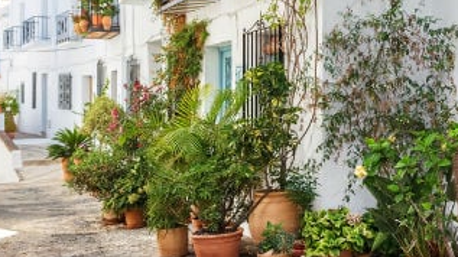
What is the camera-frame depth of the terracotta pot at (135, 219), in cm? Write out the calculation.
Edges: (134, 207), (134, 229)
Actual size across the view ≈ 29.9 cm
Size in the image = 229 - 207 = 22 px
Focal length ≈ 640 px
Depth = focal length · actual size / size in the image = 640 · 29.9 / 22 = 869.8 cm
